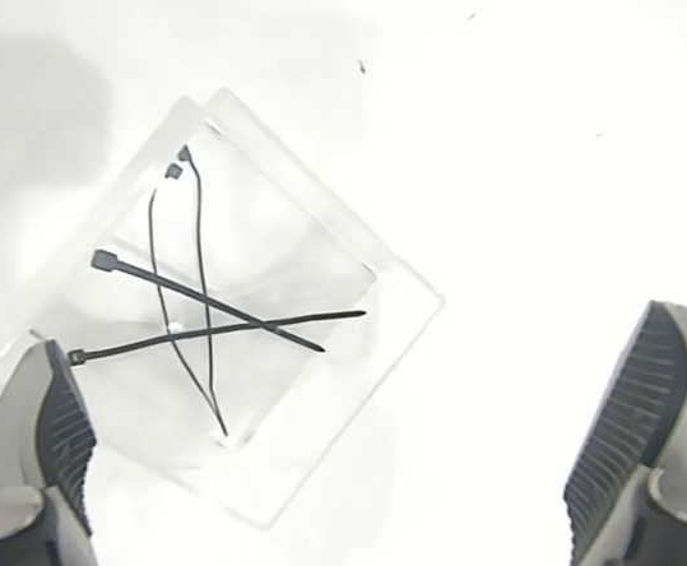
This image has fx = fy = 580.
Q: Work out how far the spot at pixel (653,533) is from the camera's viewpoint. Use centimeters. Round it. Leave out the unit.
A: 7
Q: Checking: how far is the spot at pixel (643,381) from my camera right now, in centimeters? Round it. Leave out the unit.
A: 9
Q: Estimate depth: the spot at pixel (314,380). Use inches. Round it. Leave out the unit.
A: 8
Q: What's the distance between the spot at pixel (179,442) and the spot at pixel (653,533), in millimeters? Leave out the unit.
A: 162
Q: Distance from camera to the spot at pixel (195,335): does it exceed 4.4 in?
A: yes
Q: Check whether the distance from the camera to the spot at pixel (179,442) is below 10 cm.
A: no
